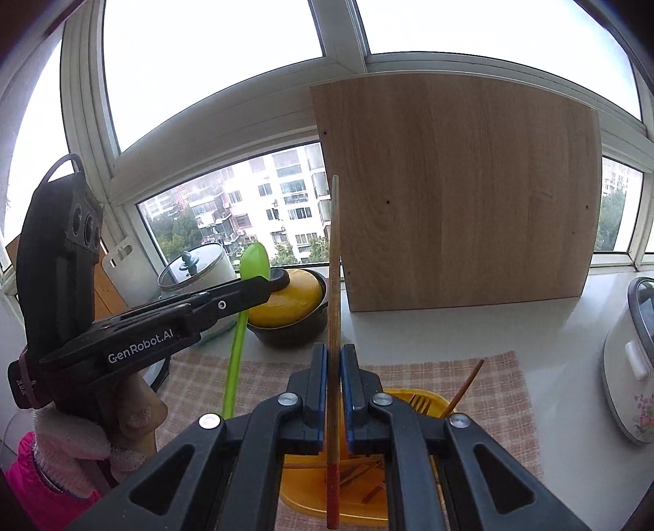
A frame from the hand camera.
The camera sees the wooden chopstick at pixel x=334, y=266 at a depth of 15 cm.
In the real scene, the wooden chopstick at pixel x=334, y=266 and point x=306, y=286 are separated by 28 cm, point to point.
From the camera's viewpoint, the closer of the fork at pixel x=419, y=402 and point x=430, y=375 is the fork at pixel x=419, y=402.
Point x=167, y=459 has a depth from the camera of 4 cm.
